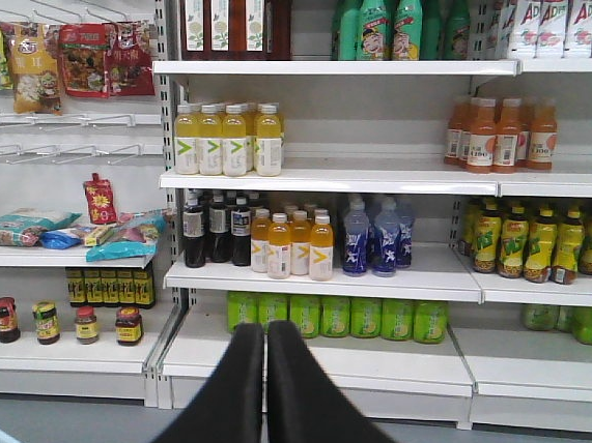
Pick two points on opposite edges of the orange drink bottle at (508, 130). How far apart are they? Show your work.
Physical size ≈ 19.3 cm
Opposite edges: (504, 172), (512, 98)
Apparent size = √((512 − 504)² + (172 − 98)²) = 74 px
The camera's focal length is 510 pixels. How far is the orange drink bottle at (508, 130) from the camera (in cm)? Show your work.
Distance from the camera = focal length × physical size ÷ apparent size = 510 × 19.3 ÷ 74 = 133.0 cm
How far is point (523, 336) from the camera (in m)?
1.642
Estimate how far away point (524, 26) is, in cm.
126.3
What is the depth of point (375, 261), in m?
1.488
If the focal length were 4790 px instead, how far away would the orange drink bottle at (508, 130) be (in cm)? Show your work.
Distance from the camera = focal length × physical size ÷ apparent size = 4790 × 19.3 ÷ 74 = 1249.3 cm
